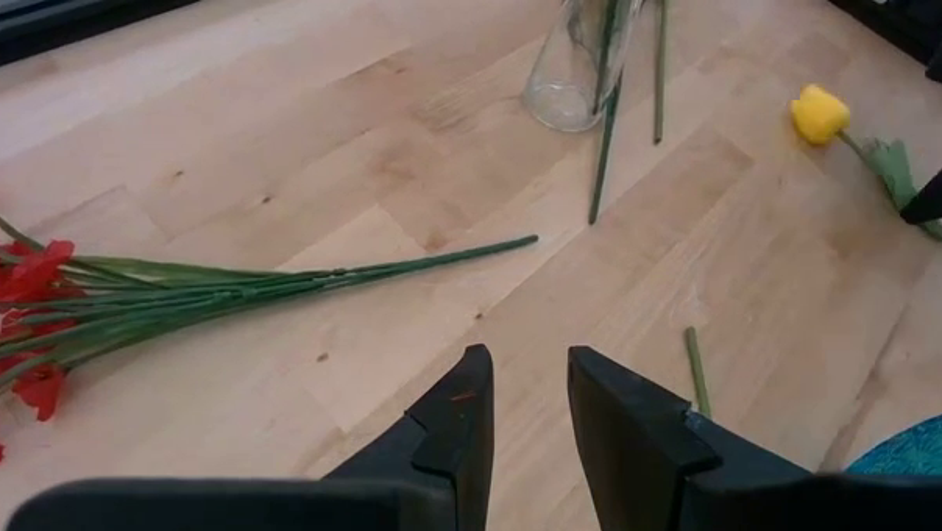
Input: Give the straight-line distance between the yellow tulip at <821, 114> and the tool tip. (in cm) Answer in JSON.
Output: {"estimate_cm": 41.7}
